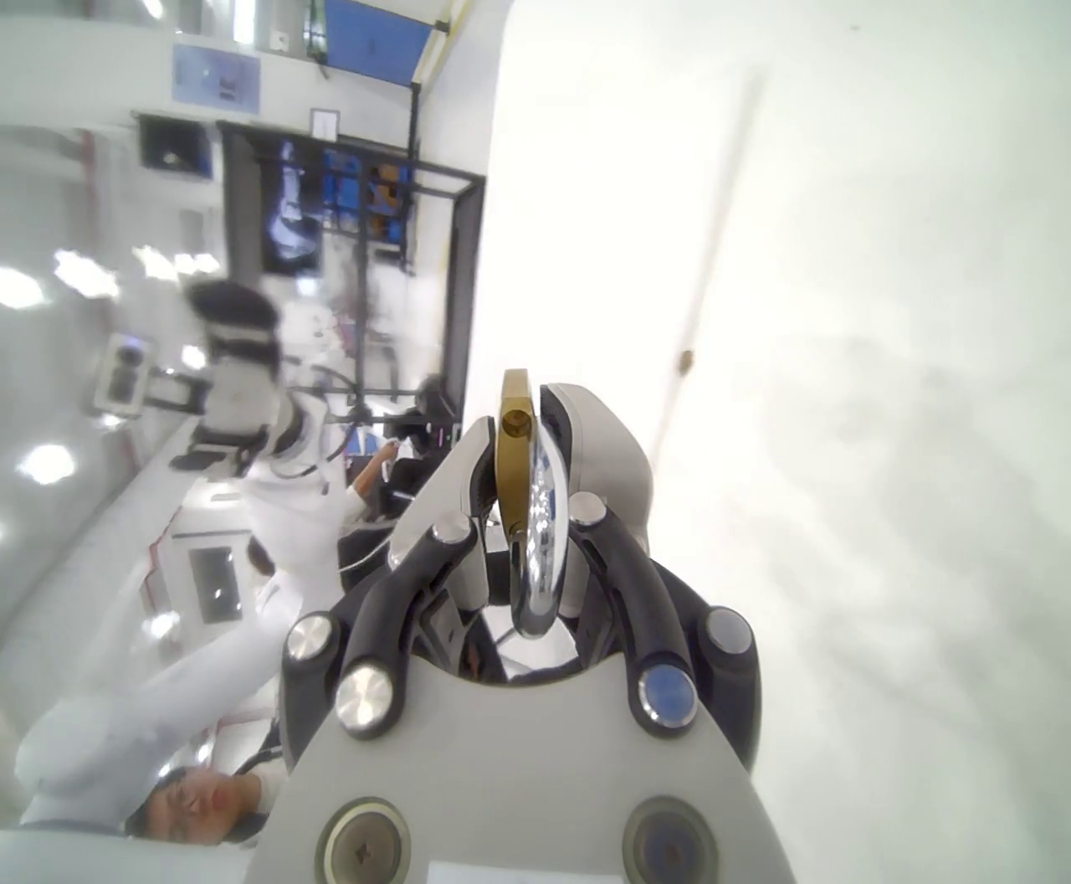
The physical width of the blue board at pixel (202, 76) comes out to 19.8 in.
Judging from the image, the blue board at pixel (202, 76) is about 29.1 in long.
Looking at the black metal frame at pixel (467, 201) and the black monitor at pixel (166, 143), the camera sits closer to the black metal frame.
